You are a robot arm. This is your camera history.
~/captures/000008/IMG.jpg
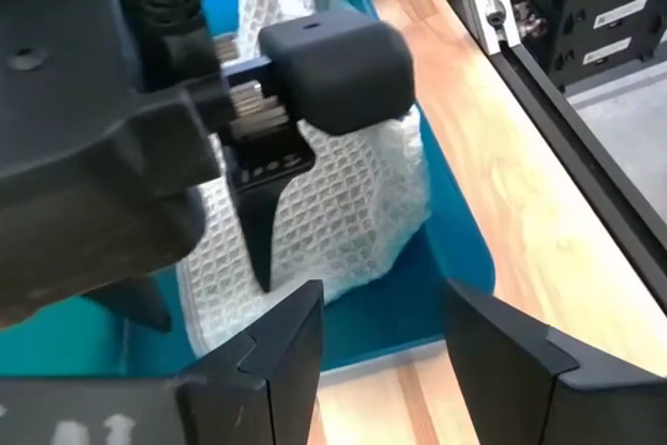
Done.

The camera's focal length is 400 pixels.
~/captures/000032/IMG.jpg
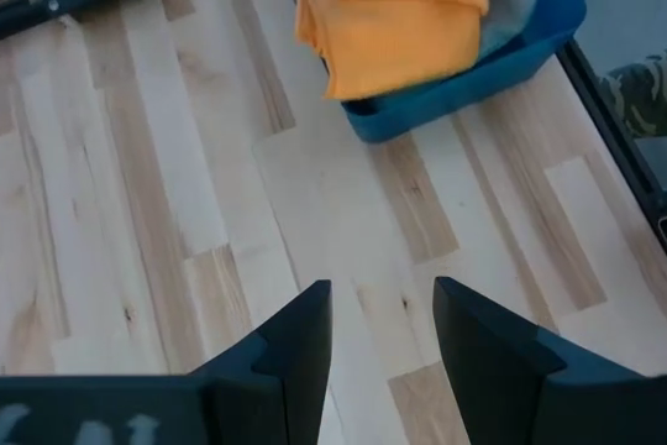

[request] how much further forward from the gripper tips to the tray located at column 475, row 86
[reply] 22.5 centimeters.
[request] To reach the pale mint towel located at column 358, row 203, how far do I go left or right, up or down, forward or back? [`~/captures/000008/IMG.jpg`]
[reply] Looks like 0.3 centimeters left, 0.1 centimeters up and 8.6 centimeters forward.
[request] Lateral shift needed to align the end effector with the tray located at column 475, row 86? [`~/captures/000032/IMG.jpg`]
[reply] 9.0 centimeters right or so.
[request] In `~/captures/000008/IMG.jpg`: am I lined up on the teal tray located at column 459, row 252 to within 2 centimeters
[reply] Nope
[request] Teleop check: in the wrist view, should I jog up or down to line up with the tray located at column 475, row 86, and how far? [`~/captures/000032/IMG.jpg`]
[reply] A correction of 5.2 centimeters up.
